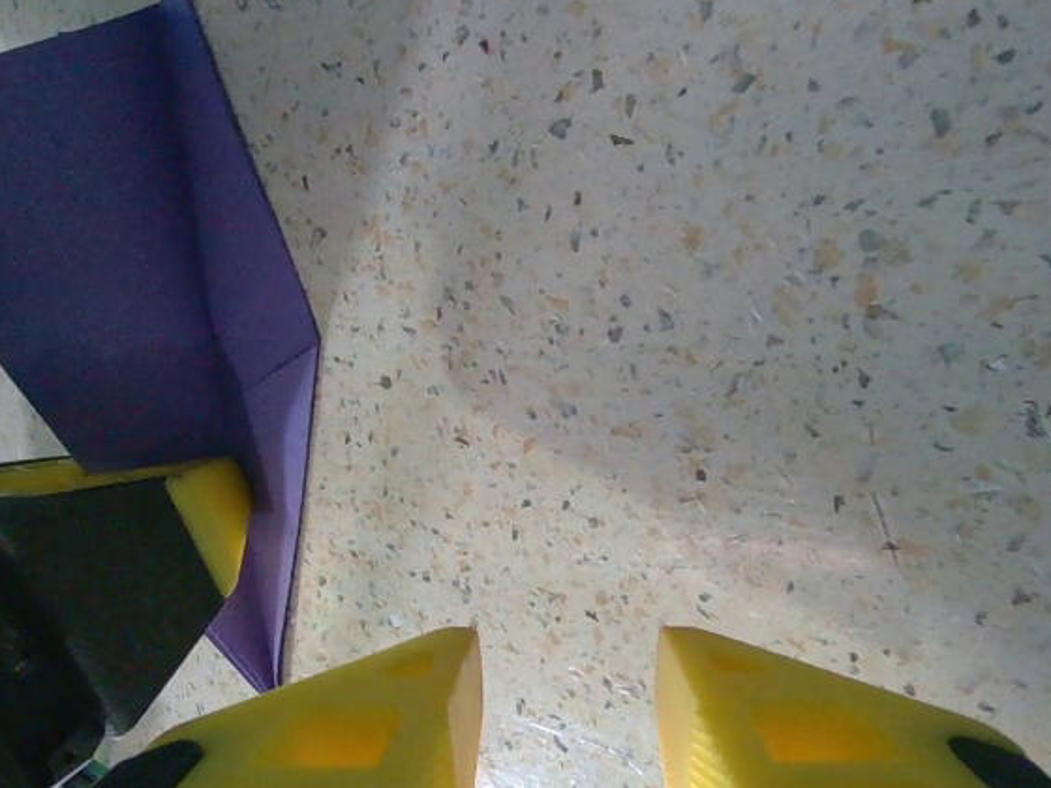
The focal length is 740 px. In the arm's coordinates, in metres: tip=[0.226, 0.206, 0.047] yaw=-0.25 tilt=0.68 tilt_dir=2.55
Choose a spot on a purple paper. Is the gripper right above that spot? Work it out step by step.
Purple paper: at (126, 280)
Where the gripper would land: (707, 552)
Offset right in the picture ≈ -0.152 m
Offset up in the picture ≈ 0.040 m
Picture right, in the arm's axes = (cos(yaw), sin(yaw)) = (cos(-0.25), sin(-0.25)) = (0.969, -0.247)
Picture up, in the arm's axes = (-sin(yaw), cos(yaw)) = (0.247, 0.969)
Move = offset right · picture right + offset up · picture up = -0.152 · (0.969, -0.247) + 0.040 · (0.247, 0.969) = (-0.137, 0.076) m
New position = tip + move = (0.226, 0.206) + (-0.137, 0.076) = (0.089, 0.282) m
Distance to move = √((-0.137)² + 0.076²) = 0.157 m
Lined up (within 0.02 m)? 0.157 ≥ 0.02, so no
